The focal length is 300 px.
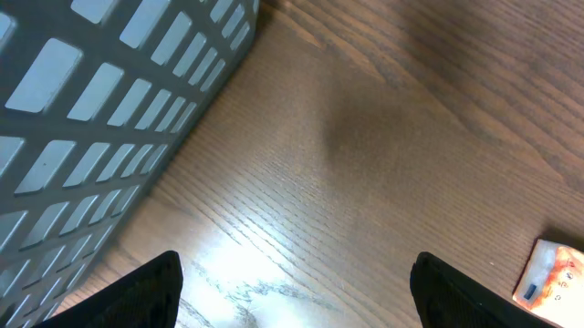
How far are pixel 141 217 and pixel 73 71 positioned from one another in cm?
19.4

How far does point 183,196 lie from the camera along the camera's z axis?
26.4 cm

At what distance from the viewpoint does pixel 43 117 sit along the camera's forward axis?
0.103 metres

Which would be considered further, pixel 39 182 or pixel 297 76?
pixel 297 76

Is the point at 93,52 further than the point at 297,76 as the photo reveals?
No

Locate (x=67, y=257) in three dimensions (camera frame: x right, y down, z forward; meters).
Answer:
(-0.143, 0.059, 0.186)

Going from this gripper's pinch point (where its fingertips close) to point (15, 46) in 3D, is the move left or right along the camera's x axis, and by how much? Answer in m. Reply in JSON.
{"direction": "left", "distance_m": 0.075}

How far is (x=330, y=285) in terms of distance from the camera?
0.250 metres

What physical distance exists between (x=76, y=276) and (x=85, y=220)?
8.0cm

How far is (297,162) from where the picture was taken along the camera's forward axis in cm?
25.5

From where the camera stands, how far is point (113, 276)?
26.9 cm

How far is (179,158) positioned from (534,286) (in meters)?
0.306

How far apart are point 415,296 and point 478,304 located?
0.110ft

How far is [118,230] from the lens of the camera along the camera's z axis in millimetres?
250

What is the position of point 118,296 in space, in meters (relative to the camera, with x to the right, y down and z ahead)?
(-0.040, 0.030, 0.067)

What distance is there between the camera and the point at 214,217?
0.261 metres

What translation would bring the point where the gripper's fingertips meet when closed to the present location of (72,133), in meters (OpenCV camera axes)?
(-0.089, -0.046, 0.025)

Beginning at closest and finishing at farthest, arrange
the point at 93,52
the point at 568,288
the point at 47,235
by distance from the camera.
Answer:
1. the point at 93,52
2. the point at 47,235
3. the point at 568,288

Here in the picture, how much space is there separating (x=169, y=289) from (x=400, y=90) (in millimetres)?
226

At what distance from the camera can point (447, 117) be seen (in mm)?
244

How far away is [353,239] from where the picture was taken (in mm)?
249

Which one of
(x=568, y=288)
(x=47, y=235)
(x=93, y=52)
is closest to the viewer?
(x=93, y=52)

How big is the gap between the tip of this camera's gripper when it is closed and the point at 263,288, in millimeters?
178

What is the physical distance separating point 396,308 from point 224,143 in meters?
0.202

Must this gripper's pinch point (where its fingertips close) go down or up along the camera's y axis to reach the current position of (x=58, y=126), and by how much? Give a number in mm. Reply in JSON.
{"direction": "up", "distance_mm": 48}

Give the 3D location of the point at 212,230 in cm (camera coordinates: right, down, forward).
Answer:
(-7.2, 5.8, 26.1)

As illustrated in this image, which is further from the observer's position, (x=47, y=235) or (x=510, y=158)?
(x=510, y=158)
